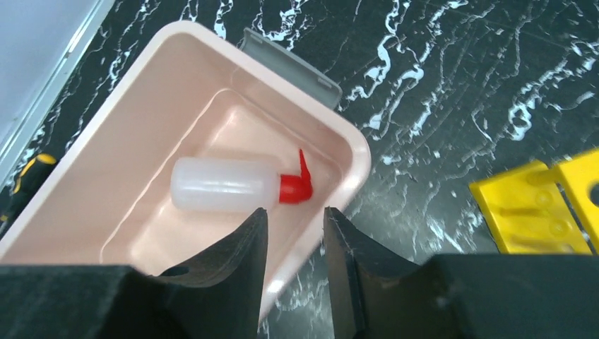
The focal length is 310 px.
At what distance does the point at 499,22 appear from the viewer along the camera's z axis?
360 mm

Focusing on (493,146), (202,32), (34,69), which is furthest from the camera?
(34,69)

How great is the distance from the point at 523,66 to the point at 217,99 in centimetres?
35.8

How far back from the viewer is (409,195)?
0.352 metres

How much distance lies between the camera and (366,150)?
22.2cm

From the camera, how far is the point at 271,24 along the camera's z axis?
0.405m

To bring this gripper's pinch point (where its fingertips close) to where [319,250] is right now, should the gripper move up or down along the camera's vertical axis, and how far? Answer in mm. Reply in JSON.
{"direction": "down", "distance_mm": 74}

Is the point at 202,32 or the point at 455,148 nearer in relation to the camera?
the point at 202,32

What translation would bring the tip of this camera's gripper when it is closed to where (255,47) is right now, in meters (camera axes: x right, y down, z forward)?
(-0.031, -0.126, 0.117)

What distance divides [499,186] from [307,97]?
237 millimetres

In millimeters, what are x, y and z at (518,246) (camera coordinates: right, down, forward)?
(227, 76, 314)

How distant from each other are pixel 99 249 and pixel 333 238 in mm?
350

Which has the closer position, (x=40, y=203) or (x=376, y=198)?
(x=40, y=203)

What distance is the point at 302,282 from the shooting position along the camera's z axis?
35.7cm

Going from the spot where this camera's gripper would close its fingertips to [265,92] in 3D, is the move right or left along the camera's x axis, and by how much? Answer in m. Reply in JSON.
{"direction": "left", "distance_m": 0.022}

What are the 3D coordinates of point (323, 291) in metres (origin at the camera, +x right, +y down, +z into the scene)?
(0.027, 0.137, 0.353)

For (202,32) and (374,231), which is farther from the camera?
(374,231)

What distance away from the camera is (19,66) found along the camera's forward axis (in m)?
0.466

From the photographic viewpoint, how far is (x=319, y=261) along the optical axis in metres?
0.358

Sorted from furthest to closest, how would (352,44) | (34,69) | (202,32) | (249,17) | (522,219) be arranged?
(34,69), (249,17), (352,44), (522,219), (202,32)

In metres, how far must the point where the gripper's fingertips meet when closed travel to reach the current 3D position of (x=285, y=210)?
0.218

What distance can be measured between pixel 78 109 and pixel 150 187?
19.3cm

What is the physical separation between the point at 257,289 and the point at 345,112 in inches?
11.77

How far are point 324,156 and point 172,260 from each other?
9.11 inches

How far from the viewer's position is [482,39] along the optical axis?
361 millimetres

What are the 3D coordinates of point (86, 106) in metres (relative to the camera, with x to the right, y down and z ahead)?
(-0.305, -0.094, 0.433)

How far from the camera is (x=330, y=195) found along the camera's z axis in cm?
22.3
